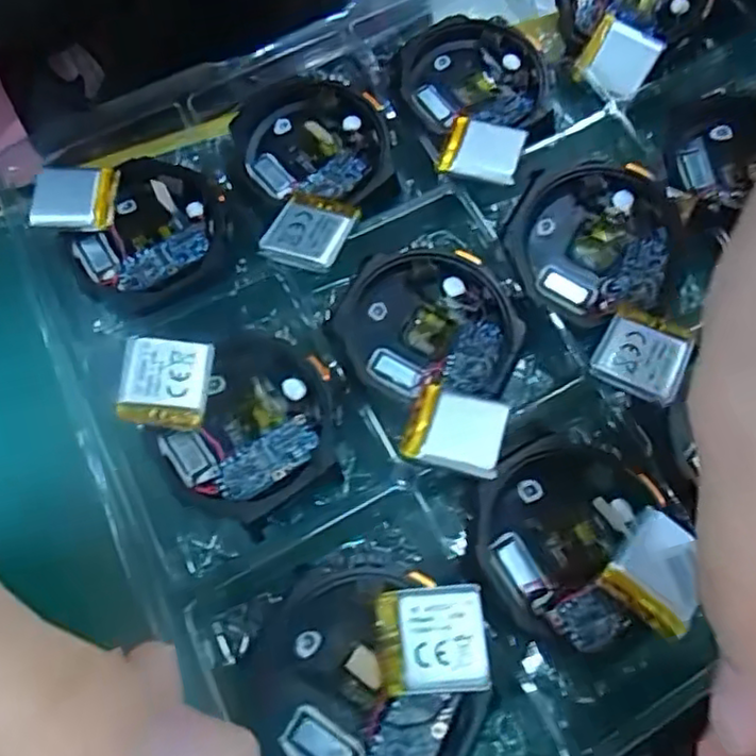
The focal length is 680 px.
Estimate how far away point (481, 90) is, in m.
0.205
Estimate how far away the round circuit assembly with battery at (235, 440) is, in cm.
17.5
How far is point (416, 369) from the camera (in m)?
0.169
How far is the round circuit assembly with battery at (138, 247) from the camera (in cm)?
20.0
